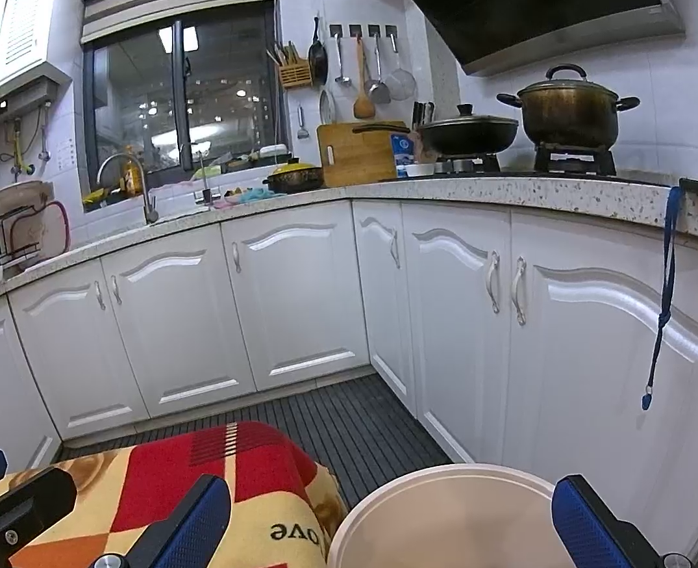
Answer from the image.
Prompt: Find the distance between the white bin at (355, 530) and the camera.
Response: 0.36 m

Prompt: How far does the camera sit from pixel (137, 296)?
Response: 1.31 m

Prompt: How much farther than pixel (415, 393) is pixel (184, 170) from the camera?
Response: 0.74 m

